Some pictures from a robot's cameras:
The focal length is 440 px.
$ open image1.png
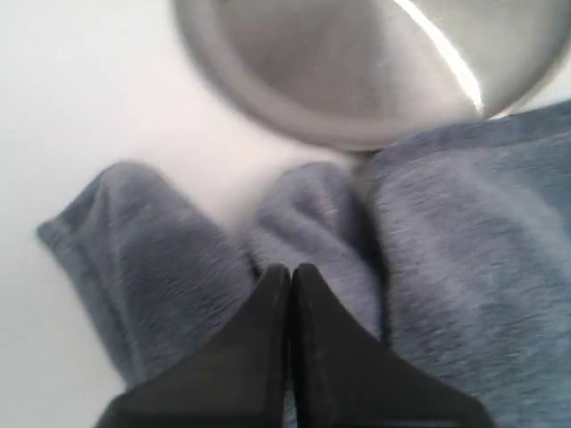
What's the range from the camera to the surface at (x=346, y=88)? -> 27.0 centimeters
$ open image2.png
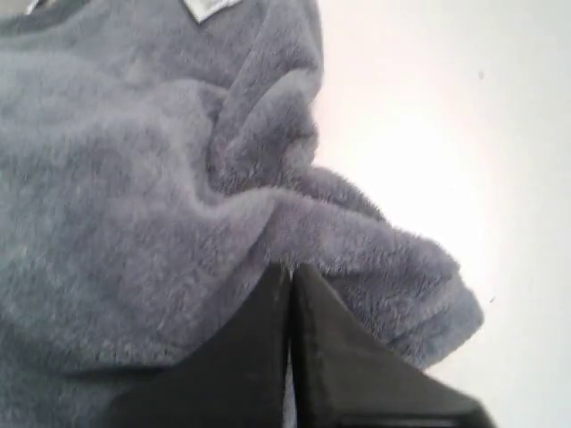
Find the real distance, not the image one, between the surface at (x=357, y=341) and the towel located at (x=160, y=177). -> 11.8 centimeters
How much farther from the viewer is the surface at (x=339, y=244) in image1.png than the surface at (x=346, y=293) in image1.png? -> 2.9 centimeters
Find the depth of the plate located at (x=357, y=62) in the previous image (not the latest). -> 27.3 centimeters
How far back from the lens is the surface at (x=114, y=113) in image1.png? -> 29.8 centimeters
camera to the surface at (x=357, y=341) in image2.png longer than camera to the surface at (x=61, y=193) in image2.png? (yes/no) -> No
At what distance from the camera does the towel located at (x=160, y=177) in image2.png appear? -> 17.2 centimeters
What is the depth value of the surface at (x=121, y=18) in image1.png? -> 31.2 centimeters
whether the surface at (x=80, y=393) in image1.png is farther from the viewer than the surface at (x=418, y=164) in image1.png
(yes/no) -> Yes
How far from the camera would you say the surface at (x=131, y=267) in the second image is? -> 16.3 centimeters
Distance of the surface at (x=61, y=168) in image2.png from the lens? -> 17.4 centimeters
